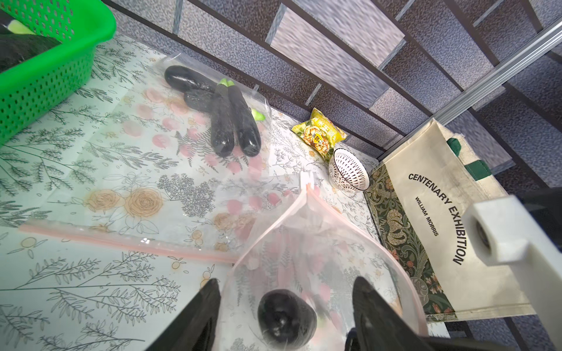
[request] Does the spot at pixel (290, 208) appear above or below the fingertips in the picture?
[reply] above
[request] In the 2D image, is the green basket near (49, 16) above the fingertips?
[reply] yes
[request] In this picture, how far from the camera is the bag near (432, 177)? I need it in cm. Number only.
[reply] 40.9
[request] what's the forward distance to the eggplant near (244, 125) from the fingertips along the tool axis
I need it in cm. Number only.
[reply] 31.3
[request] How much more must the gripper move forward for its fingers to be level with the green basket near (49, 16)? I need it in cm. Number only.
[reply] 27.0
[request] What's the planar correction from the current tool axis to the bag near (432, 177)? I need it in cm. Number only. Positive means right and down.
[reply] (30.7, 10.2)
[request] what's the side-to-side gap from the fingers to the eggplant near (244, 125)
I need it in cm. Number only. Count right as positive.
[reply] -7.4
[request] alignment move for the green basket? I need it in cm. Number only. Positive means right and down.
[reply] (-32.0, -14.6)
